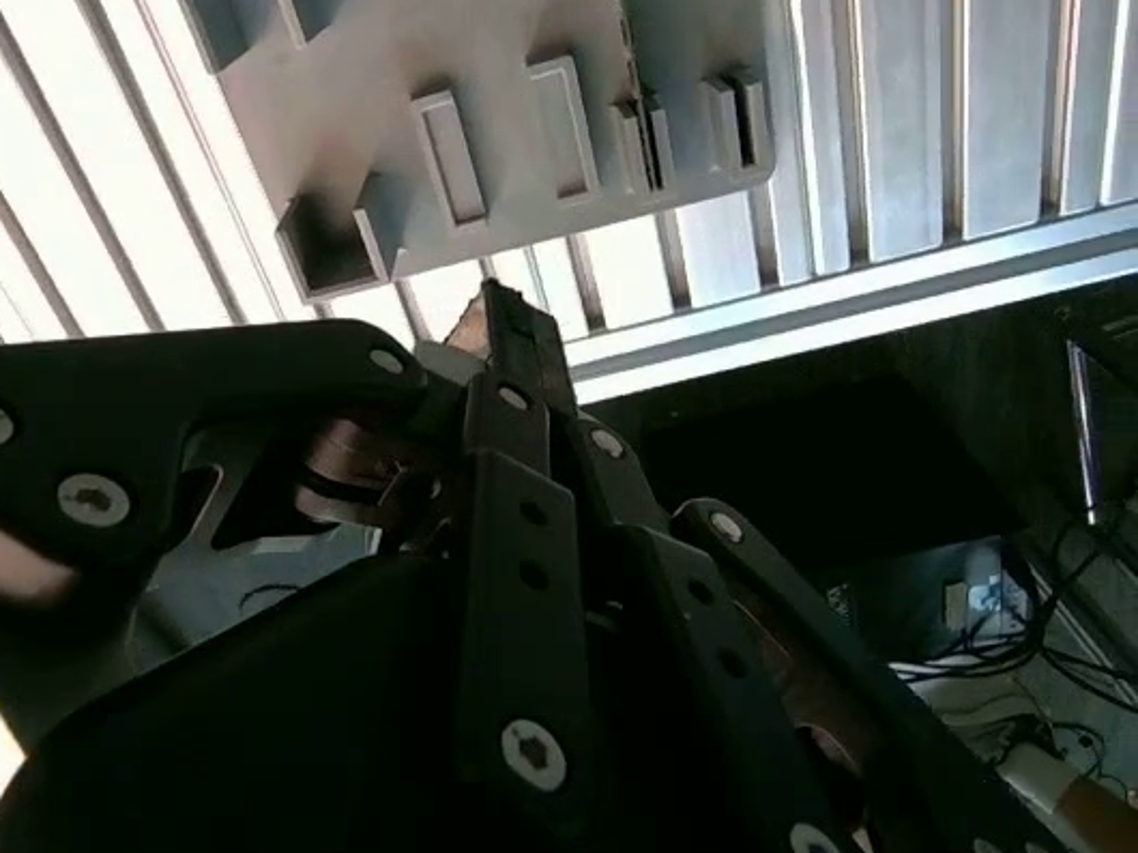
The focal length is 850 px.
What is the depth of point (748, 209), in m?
0.364
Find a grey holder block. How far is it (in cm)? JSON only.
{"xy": [559, 97], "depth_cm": 32.6}
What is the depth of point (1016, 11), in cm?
31.9
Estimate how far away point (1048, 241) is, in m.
0.367
